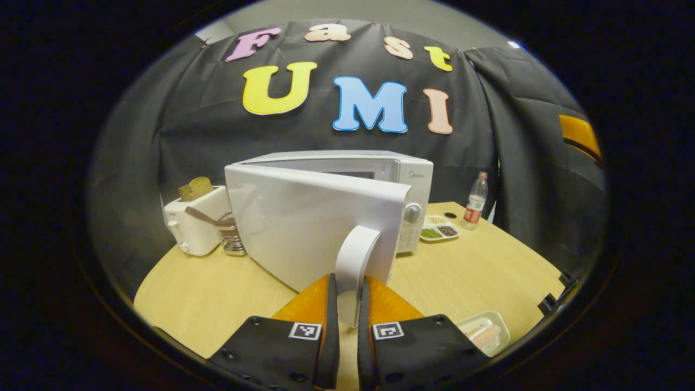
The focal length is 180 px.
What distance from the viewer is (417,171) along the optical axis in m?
0.331

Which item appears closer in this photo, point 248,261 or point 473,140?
point 248,261

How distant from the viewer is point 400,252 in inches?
17.34

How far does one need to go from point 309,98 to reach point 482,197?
84.3 centimetres

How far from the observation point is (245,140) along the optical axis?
634 mm

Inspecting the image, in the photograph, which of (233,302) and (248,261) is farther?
(248,261)

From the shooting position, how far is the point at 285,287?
0.311m

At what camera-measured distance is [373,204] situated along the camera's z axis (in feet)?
0.427

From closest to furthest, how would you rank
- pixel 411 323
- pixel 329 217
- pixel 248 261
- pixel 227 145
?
1. pixel 411 323
2. pixel 329 217
3. pixel 248 261
4. pixel 227 145

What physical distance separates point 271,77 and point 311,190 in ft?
2.718

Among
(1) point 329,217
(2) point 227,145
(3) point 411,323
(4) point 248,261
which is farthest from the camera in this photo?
(2) point 227,145

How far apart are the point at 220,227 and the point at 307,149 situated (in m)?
0.527

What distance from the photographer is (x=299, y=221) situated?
0.184 meters

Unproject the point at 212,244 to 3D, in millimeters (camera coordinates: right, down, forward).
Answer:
(-409, 151, 388)

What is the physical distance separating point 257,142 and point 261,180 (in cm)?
59.4

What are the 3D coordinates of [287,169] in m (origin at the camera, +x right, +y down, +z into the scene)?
(-0.075, -0.042, 0.203)

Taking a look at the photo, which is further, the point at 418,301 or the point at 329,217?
the point at 418,301

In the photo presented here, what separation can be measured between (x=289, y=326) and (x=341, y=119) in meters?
0.820

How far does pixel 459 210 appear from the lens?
2.275 ft

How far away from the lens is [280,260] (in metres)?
0.255

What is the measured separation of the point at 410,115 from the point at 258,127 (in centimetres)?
73.4

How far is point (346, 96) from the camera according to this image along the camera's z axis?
67.9cm

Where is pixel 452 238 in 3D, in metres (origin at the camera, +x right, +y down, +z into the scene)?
(0.342, 0.145, 0.486)
